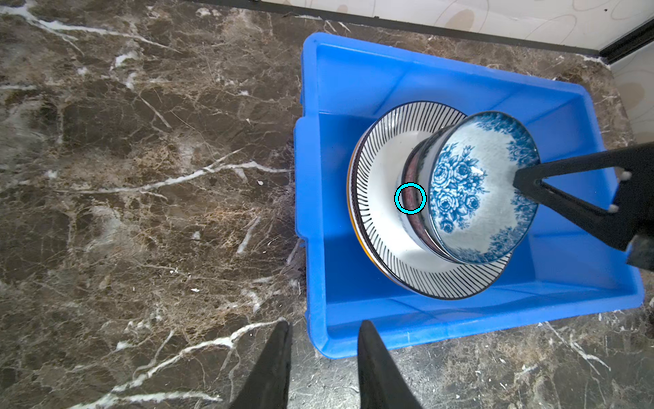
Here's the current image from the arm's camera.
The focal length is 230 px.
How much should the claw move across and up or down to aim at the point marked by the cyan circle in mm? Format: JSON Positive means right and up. {"right_mm": 75, "up_mm": 5}
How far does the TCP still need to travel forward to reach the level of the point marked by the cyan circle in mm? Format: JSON {"value_mm": 114}
